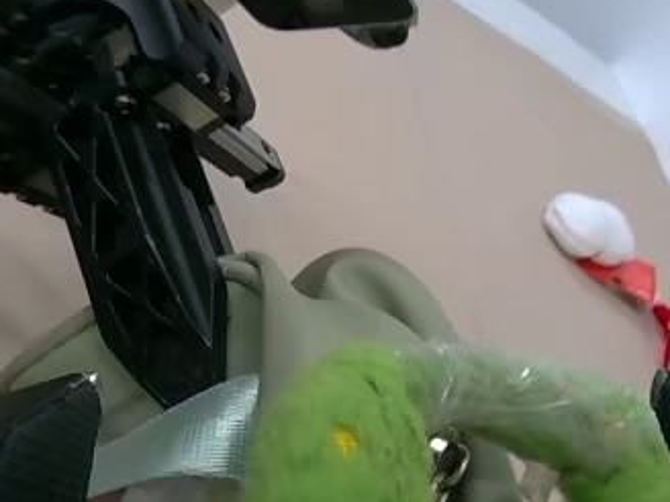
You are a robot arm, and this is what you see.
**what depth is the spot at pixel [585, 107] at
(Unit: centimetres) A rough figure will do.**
Around 87 cm.

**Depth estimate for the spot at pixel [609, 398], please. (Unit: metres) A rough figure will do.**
Around 0.13 m.

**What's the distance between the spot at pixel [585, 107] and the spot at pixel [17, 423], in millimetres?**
Around 858 mm.

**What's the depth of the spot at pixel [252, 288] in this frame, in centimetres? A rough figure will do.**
Around 15 cm.

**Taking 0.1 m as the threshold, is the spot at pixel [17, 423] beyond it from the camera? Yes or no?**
No.

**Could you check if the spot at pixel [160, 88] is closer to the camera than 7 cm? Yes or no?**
No.

